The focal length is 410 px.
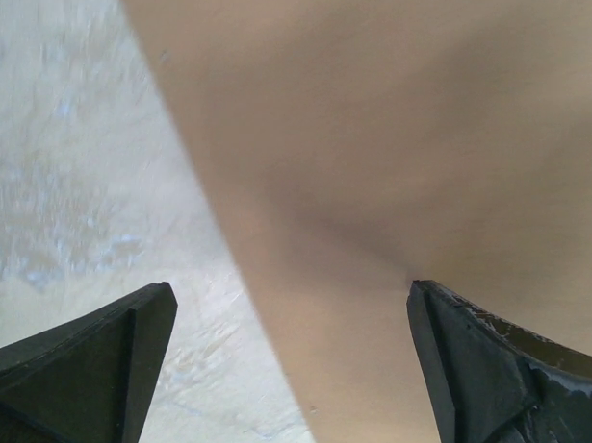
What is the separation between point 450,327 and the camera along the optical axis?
0.12 metres

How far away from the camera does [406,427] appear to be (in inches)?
9.75

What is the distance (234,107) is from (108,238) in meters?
0.10

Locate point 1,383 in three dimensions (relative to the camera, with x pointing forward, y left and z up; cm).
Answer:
(7.0, 4.9, -2.7)

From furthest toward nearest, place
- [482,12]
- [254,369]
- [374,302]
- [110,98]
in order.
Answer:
[254,369] > [374,302] > [110,98] > [482,12]

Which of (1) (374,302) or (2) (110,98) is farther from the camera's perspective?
(1) (374,302)

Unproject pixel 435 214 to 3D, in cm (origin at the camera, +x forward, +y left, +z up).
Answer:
(19.6, -6.7, 0.3)

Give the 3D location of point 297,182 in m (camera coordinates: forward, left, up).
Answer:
(0.195, -0.001, 0.019)

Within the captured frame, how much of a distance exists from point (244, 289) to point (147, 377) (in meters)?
0.09

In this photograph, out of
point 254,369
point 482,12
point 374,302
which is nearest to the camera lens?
point 482,12

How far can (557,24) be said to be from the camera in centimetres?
16.2

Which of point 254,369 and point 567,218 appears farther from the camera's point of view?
point 254,369

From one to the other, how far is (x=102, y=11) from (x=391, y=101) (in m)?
0.13

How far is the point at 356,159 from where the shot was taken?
0.19 m

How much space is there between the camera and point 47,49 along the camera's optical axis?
0.596ft

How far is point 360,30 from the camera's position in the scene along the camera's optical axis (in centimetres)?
16.9

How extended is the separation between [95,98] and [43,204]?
0.205 ft

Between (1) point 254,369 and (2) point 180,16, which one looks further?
(1) point 254,369

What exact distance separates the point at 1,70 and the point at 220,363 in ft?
0.59

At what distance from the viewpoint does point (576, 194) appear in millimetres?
188

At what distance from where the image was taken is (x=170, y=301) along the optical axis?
149mm

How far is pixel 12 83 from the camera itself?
188 millimetres

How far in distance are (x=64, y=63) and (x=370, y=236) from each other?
158 millimetres
